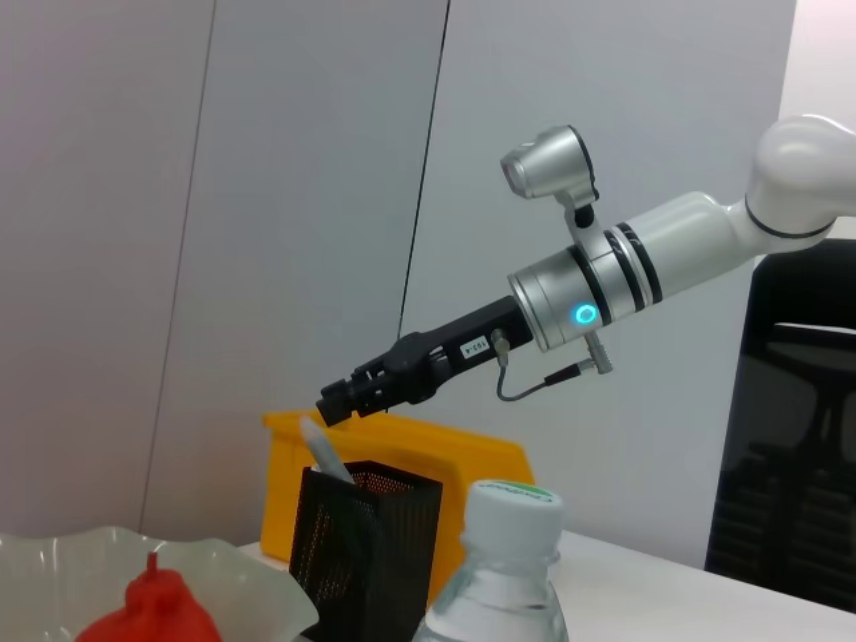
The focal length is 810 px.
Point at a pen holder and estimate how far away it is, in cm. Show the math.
Location: (364, 535)
Edges: (294, 544), (431, 563)
Apparent span = √((431 − 294)² + (563 − 544)²) = 138 px
True span ≈ 9.5 cm
Depth = focal length × true span / apparent span = 810 × 9.5 / 138 = 55.8 cm
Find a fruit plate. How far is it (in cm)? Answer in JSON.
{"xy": [60, 582], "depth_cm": 49.4}
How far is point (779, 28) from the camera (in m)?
0.88
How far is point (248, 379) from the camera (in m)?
0.76
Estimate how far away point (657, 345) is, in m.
0.90
